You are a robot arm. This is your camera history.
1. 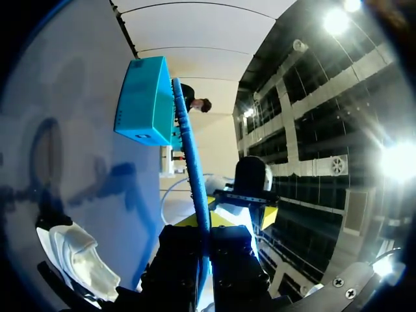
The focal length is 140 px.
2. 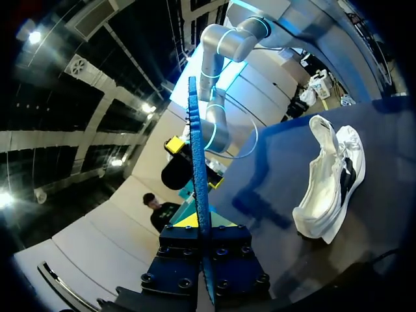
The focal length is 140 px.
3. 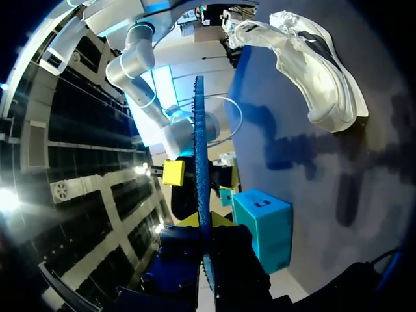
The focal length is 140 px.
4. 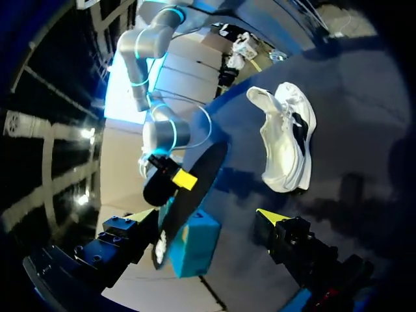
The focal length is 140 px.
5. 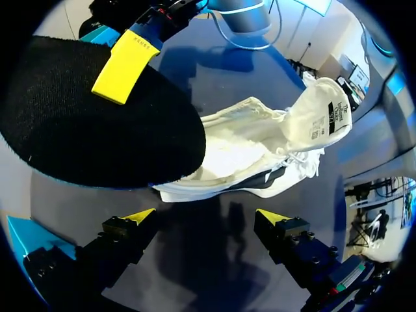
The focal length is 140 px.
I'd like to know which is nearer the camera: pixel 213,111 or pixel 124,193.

Going with pixel 124,193.

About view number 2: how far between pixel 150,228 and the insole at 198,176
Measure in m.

Just about 2.8m.

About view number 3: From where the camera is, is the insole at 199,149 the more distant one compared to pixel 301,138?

No.

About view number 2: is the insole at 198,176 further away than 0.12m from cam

No.

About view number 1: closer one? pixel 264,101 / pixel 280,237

Pixel 280,237 is closest.

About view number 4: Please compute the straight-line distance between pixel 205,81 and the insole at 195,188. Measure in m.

2.6m or so.

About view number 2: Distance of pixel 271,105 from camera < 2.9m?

Yes.

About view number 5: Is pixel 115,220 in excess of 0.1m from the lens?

No.

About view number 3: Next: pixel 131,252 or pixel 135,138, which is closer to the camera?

Pixel 131,252, I think.

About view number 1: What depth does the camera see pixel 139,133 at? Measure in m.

About 0.4m.

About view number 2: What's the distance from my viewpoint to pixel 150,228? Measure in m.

About 2.2m from the camera.

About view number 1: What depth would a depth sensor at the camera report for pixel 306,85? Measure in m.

It's about 2.7m away.

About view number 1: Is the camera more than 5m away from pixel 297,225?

No.

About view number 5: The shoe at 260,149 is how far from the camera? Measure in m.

Estimated at 0.2m.

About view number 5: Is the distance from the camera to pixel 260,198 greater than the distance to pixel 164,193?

Yes.

